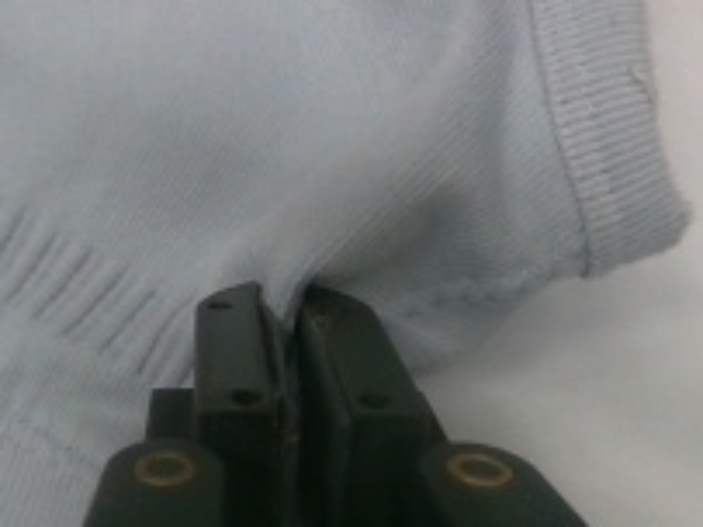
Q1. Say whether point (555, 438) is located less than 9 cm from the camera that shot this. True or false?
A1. False.

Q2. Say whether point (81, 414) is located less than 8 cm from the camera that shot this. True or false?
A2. False.

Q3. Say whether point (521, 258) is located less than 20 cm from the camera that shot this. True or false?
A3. True.

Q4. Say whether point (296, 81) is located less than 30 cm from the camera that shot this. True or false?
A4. True.

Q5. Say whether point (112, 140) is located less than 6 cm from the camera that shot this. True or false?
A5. False.

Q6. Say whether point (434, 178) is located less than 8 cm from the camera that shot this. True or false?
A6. False.

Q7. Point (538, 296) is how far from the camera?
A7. Approx. 14.4 cm.

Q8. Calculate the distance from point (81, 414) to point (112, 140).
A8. Approx. 5.4 cm.

